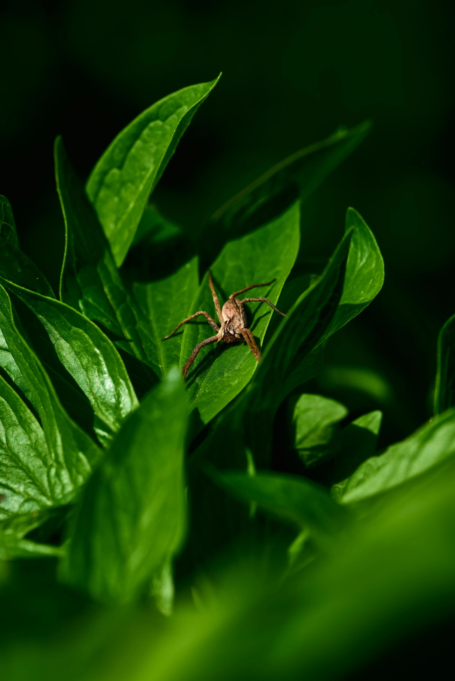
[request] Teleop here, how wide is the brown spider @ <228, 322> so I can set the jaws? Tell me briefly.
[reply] Looks like 3.5 cm.
